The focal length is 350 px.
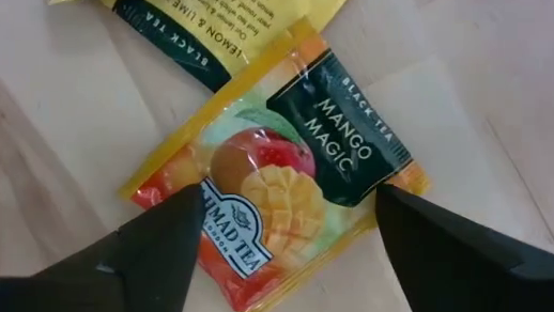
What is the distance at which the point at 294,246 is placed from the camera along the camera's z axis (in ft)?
0.308

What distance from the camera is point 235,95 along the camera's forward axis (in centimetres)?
8.7

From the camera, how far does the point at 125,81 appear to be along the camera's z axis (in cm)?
9.0

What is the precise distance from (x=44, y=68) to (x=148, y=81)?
2.8 centimetres

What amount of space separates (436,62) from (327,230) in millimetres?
52

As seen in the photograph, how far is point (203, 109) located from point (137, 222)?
1.27 inches

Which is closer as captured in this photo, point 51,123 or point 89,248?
point 89,248

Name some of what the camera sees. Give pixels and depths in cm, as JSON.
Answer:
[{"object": "mango tea sachet", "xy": [281, 195], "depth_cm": 9.1}]

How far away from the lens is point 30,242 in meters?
0.099

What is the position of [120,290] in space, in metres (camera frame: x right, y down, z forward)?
(-0.025, 0.022, 0.055)

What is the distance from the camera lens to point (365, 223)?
0.094 m

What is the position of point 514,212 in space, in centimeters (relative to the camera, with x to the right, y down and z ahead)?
(6.6, 1.5, 9.8)

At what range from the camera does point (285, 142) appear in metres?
0.088

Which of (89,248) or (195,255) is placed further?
(195,255)

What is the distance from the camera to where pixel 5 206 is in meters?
0.097

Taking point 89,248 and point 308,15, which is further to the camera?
point 308,15

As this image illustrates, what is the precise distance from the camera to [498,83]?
9.2 centimetres
